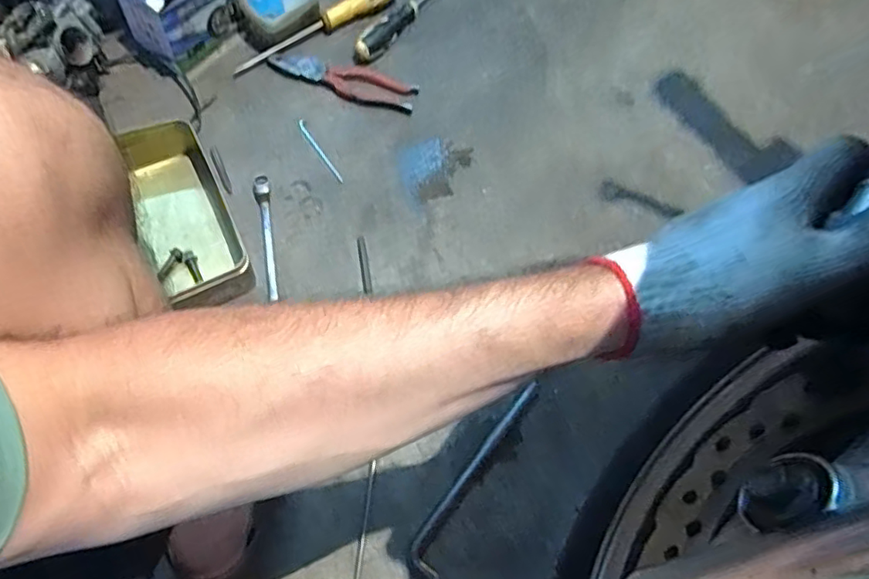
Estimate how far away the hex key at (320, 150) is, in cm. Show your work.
Opposite edges: (298, 120), (340, 184)
Physical span across the view ≈ 9.7 cm
Span in the image = √((340 − 298)² + (184 − 120)²) = 77 px
Focal length ≈ 590 px
Depth = focal length × physical span / span in the image = 590 × 9.7 / 77 = 74.3 cm
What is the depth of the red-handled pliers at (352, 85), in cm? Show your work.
Opposite edges: (267, 63), (418, 94)
Physical span across the view ≈ 20.1 cm
Span in the image = √((418 − 267)² + (94 − 63)²) = 154 px
Depth = focal length × physical span / span in the image = 590 × 20.1 / 154 = 77.0 cm
